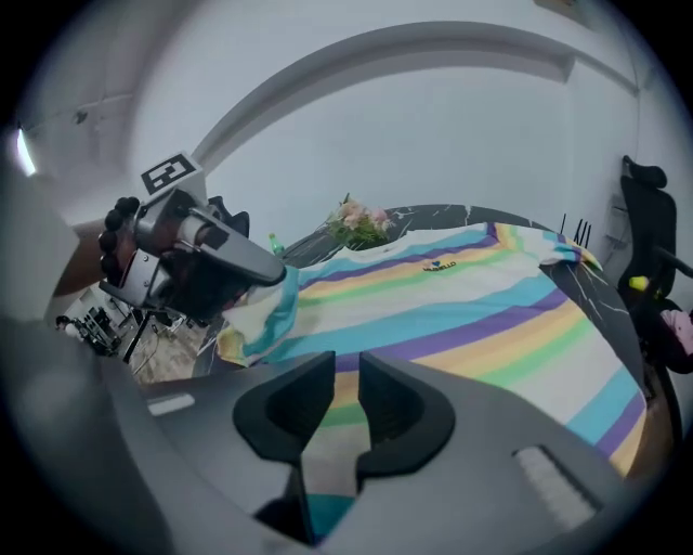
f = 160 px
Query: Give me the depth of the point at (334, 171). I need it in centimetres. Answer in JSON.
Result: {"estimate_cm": 78.9}
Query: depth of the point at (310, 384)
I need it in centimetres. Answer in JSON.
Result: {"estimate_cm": 7.6}
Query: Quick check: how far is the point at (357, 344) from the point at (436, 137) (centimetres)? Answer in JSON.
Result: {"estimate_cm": 89.0}
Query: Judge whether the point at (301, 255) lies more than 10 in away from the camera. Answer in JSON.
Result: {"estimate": true}
